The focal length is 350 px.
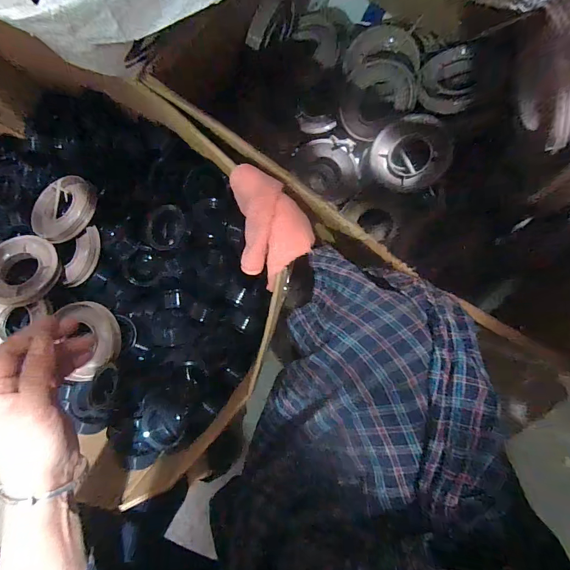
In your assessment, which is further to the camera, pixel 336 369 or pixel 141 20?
pixel 336 369

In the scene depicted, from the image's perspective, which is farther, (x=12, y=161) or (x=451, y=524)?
(x=12, y=161)

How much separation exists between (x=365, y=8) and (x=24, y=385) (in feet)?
2.680

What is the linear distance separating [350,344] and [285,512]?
21.3 centimetres

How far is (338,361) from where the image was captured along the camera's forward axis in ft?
0.962

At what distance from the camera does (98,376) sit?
0.508 meters

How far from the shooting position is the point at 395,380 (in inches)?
10.90

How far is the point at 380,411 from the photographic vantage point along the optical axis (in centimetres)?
28.2

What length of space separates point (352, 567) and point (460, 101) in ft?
2.077

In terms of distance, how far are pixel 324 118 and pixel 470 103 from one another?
8.99 inches

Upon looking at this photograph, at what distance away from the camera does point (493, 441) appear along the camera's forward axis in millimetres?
265

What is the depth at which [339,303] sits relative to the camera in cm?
32.8

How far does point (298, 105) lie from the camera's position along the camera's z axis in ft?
2.112

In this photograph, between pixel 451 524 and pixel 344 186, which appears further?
pixel 344 186

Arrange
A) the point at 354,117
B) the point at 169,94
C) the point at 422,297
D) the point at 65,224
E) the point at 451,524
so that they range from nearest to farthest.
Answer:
the point at 451,524
the point at 422,297
the point at 169,94
the point at 65,224
the point at 354,117

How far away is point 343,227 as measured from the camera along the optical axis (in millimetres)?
373

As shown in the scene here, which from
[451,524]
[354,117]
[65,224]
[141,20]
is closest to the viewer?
[141,20]

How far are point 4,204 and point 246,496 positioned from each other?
676 millimetres

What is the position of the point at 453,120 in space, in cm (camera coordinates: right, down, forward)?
(26.3, -26.0, 58.9)

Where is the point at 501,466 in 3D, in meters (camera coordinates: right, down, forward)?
(0.152, 0.130, 0.261)

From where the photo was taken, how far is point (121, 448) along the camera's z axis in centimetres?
49.4

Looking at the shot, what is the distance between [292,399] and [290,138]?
497 millimetres

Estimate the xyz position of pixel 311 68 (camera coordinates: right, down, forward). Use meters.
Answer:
(0.042, -0.374, 0.619)
